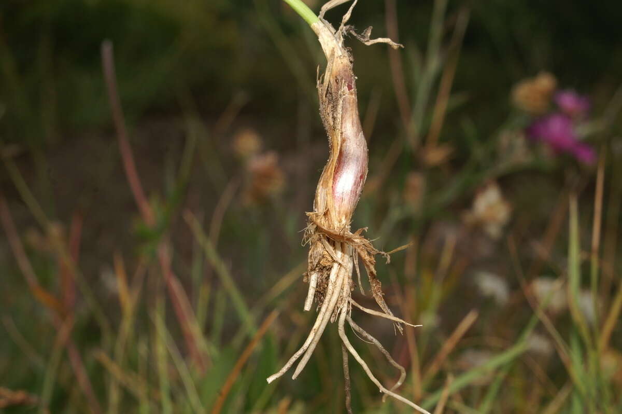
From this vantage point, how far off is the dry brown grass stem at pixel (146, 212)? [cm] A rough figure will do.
around 41 centimetres
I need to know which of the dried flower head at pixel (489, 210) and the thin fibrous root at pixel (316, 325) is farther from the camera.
the dried flower head
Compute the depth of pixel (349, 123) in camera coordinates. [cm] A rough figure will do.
around 25 centimetres
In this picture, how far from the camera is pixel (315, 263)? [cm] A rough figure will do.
around 26 centimetres
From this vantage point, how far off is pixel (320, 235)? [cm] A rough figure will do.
around 26 centimetres
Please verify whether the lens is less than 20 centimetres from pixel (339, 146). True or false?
false
